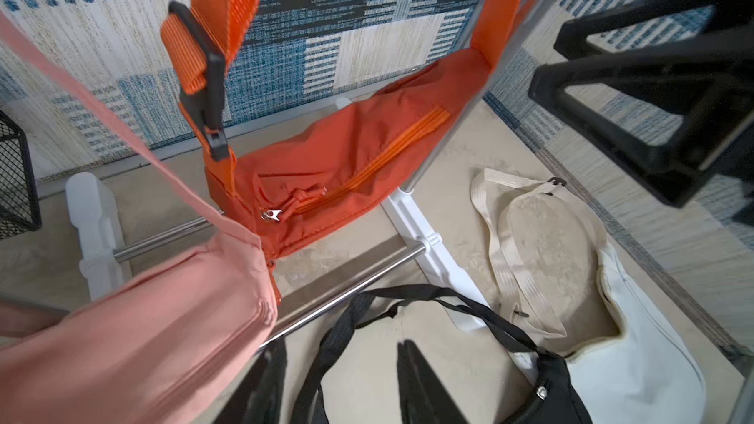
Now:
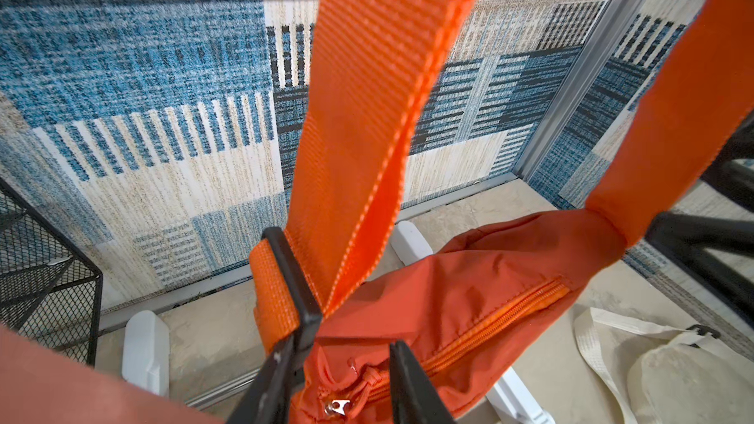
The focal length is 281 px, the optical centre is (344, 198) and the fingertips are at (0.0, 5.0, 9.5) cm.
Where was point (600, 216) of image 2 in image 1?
[479, 54]
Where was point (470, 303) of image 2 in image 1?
[379, 135]
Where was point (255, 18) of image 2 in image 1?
out of view
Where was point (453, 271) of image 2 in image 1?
[368, 111]
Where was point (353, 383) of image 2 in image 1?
[285, 200]
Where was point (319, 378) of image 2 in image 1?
[256, 197]
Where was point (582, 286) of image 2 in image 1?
[459, 109]
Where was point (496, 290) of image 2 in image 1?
[398, 121]
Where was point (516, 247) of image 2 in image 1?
[416, 86]
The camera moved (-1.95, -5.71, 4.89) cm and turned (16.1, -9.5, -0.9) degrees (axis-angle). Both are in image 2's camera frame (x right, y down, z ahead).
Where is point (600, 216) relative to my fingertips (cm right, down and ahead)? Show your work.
Same point in image 1: (479, 54)
Lens distortion: small, but non-square pixels can throw off triangulation
Depth ~ 18.6 cm
Right of the camera ~ 17.1 cm
Down from the camera ~ 1.1 cm
From the fingertips = (right, down, depth) - fingertips = (17.1, 1.1, 18.6) - (0.0, 5.0, 9.5) = (17.1, -3.9, 9.1) cm
If I closed now, would that point be between the fingertips? no
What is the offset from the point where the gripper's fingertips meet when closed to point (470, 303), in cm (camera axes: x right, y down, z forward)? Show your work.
Same point in image 1: (379, 135)
Lens distortion: small, but non-square pixels can throw off triangulation
Depth ~ 22.0 cm
Right of the camera ~ 10.0 cm
Down from the camera ~ 7.7 cm
From the fingertips = (right, down, depth) - fingertips = (10.0, 7.7, 22.0) - (0.0, 5.0, 9.5) = (10.0, 2.7, 12.5) cm
If I closed now, would that point be between the fingertips? no
